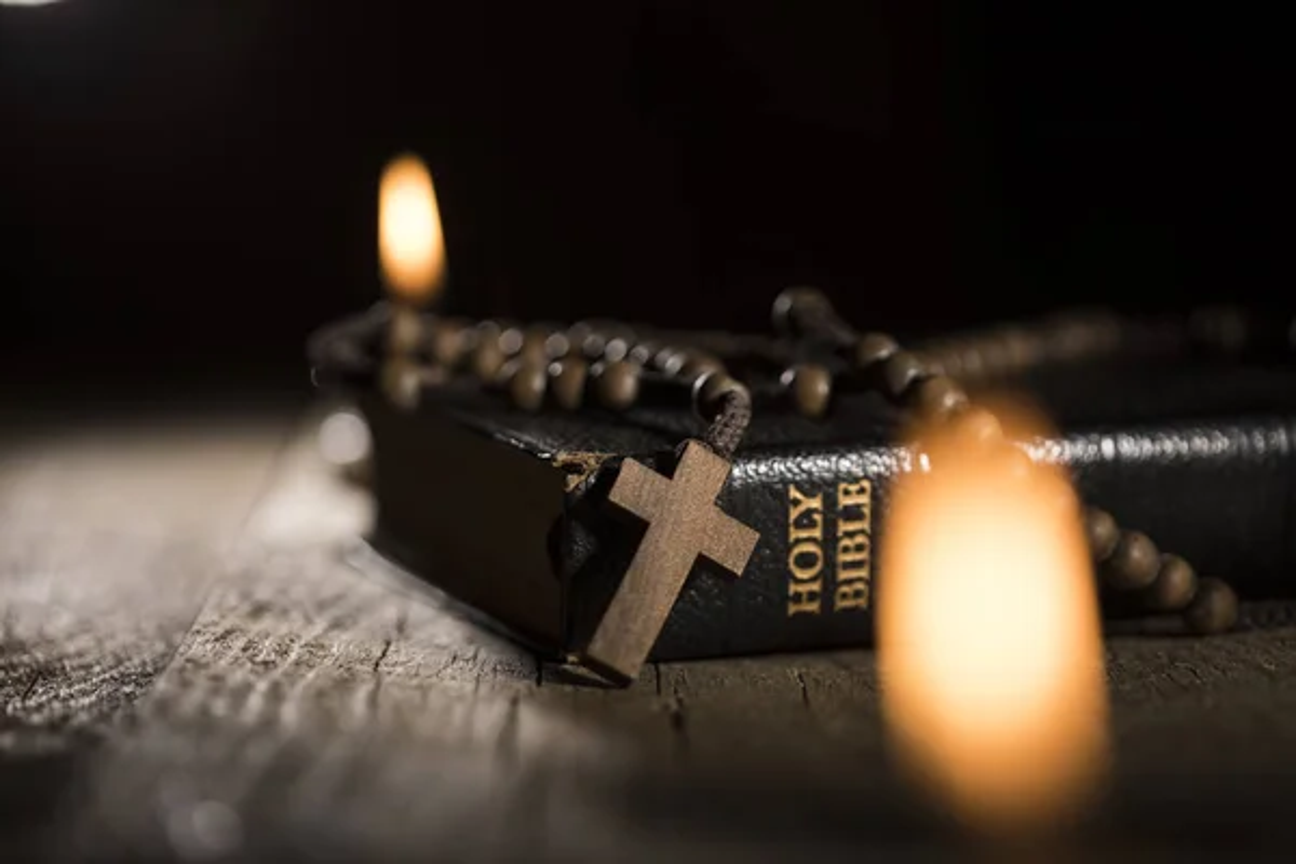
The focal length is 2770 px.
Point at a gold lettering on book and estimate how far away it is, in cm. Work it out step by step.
Pixel: (854, 547)
Edge pixels: (852, 608), (856, 482)
Size in the image = √((856 - 852)² + (608 - 482)²) = 126 px
Physical size ≈ 2.3 cm
Depth = focal length × physical size / size in the image = 2770 × 2.3 / 126 = 50.6 cm
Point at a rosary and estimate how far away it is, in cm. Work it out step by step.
Pixel: (746, 392)
Edge pixels: (318, 372), (1232, 592)
Size in the image = √((1232 - 318)² + (592 - 372)²) = 940 px
Physical size ≈ 18.4 cm
Depth = focal length × physical size / size in the image = 2770 × 18.4 / 940 = 54.2 cm
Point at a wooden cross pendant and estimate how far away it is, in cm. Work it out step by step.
Pixel: (666, 554)
Edge pixels: (610, 677), (711, 452)
Size in the image = √((711 - 610)² + (677 - 452)²) = 247 px
Physical size ≈ 4.3 cm
Depth = focal length × physical size / size in the image = 2770 × 4.3 / 247 = 48.2 cm
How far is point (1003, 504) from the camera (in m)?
0.517
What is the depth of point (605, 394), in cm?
53.9
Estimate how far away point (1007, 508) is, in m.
0.517
